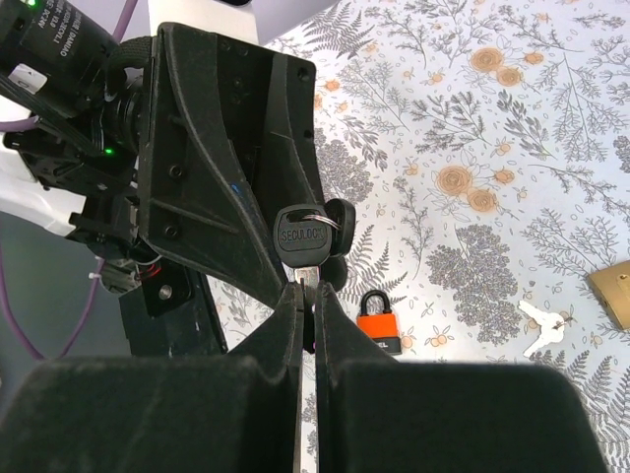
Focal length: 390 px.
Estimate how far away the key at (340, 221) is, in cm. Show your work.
True size ≈ 2.1 cm
Endpoints: (340, 199), (340, 256)
Size in the image = 256 - 199 = 57 px
Depth = focal length × true size / size in the image = 390 × 2.1 / 57 = 14.4 cm
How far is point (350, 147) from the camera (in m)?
0.519
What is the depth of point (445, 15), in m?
0.551
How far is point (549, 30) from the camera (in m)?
0.494
